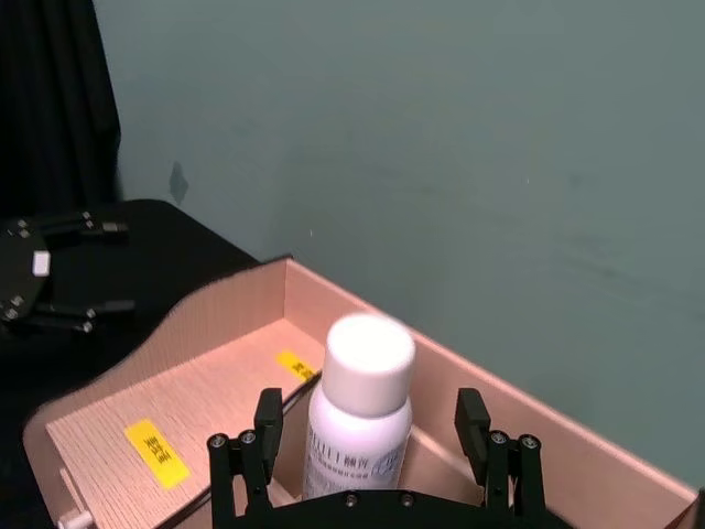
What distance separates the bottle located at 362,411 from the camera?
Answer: ~16.2 centimeters
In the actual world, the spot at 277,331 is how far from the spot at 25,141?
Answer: ~76.5 centimeters
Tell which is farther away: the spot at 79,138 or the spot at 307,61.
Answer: the spot at 79,138
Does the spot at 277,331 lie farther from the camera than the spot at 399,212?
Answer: no
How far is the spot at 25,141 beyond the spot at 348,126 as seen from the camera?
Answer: ~35.8 centimeters
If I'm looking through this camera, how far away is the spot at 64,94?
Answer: ~78.0 centimeters
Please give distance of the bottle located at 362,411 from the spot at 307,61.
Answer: ~39.9 centimeters
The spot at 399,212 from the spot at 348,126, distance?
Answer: ~10.3 centimeters
